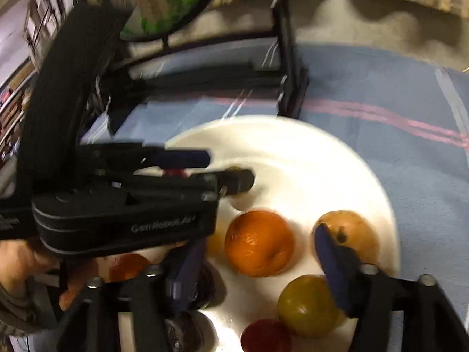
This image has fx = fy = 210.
Which is closer: the plate, the orange fruit at <259, 244>? -> The orange fruit.
how far the plate at <307, 173> from the orange fruit at <259, 244> -> 8.1cm.
How broad is the orange fruit at <259, 244>? -> 4.5cm.
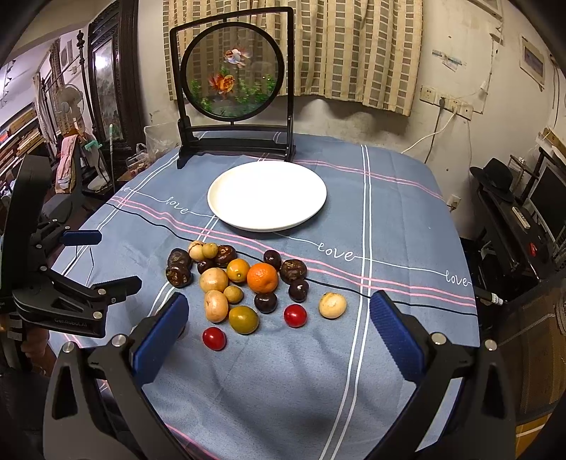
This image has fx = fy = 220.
Which is closer: the white plate, the orange at <262, 277>? -> The orange.
how far the orange at <262, 277> from the white plate at <270, 195> -> 23.6cm.
How broad is the orange at <262, 277>? -> 4.5cm.
